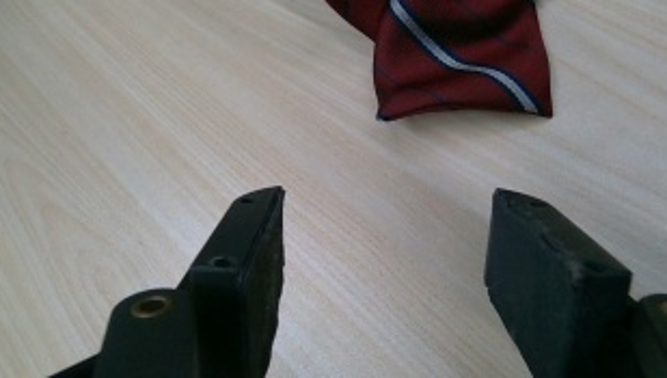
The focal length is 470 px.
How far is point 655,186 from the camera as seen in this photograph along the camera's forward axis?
14.4 cm

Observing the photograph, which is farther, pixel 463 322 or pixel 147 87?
pixel 147 87

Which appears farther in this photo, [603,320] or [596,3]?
[596,3]

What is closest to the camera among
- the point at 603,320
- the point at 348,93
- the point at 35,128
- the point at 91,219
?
the point at 603,320

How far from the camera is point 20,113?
0.846 ft

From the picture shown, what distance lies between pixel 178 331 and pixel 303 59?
0.513ft

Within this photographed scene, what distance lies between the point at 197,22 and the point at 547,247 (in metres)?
0.20

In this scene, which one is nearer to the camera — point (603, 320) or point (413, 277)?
point (603, 320)

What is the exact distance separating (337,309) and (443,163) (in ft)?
0.21

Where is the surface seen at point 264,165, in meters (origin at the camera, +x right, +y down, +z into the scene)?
(-0.028, -0.010, 0.194)

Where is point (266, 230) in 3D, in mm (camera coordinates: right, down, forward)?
(-13, 8, 89)

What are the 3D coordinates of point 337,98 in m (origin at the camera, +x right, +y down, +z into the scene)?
(0.002, -0.037, 0.191)

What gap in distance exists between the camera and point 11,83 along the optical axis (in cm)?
26.8

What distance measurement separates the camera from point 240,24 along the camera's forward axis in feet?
0.72

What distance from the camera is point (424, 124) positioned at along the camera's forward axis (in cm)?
17.5

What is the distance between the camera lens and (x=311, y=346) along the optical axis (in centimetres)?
16.7

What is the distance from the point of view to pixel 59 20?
0.27 meters

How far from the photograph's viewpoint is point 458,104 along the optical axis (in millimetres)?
158

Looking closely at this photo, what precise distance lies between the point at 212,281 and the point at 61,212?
191 mm

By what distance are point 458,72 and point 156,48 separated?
0.501 ft

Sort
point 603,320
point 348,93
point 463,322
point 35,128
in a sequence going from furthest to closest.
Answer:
point 35,128
point 348,93
point 463,322
point 603,320

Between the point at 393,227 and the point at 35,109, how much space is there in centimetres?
21.0

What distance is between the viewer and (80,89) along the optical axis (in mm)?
245
